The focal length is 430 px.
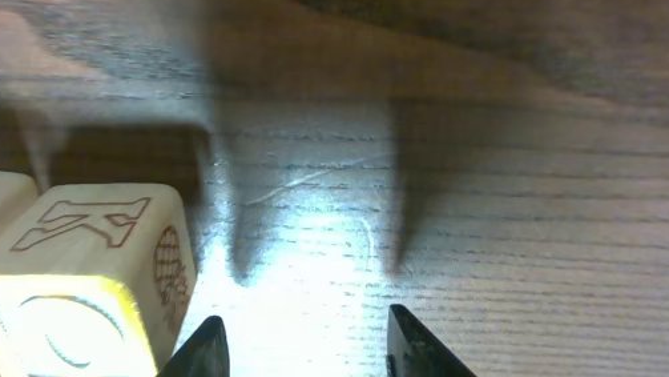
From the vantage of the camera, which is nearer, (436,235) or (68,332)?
(68,332)

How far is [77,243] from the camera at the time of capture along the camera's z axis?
0.07m

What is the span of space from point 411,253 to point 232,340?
5.4cm

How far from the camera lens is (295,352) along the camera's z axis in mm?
118

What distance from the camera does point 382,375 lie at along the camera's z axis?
0.406ft

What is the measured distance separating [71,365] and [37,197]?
0.04m

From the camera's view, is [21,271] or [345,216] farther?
[345,216]

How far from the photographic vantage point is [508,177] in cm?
9.4

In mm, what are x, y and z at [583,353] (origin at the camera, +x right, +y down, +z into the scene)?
(66, 44, 121)

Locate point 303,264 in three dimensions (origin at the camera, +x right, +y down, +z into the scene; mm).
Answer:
(-8, 18, 103)

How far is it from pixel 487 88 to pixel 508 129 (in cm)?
1.0

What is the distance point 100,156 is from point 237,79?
35mm

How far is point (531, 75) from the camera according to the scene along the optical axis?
8.3 centimetres

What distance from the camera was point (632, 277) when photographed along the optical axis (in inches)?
4.27

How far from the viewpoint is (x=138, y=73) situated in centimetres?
7.9

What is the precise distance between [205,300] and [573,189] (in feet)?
0.29

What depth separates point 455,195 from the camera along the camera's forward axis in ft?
0.31

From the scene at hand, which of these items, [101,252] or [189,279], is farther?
[189,279]

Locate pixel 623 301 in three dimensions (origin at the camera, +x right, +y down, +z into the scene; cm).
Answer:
(7.1, 2.8, 11.2)

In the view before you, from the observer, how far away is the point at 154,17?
2.92 inches
